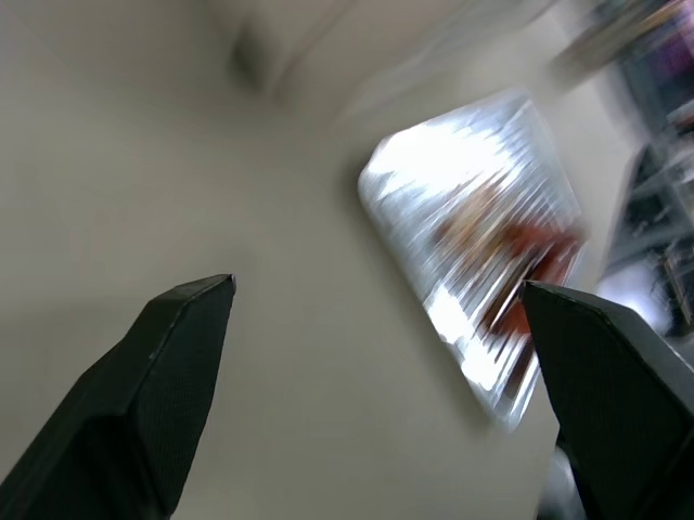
| the tray at pixel (466, 207) z distance from camera | 9.9 in. |
| camera range to pixel (562, 349) | 3.2 in. |
| dist the tray at pixel (466, 207) to pixel (210, 294) | 7.8 in. |
| pixel (466, 356)/pixel (133, 365) closer to camera | Pixel (133, 365). |
| pixel (475, 93) camera depth | 11.9 in. |
| distance camera to pixel (491, 207) | 10.7 in. |
| depth at pixel (210, 294) | 3.3 in. |
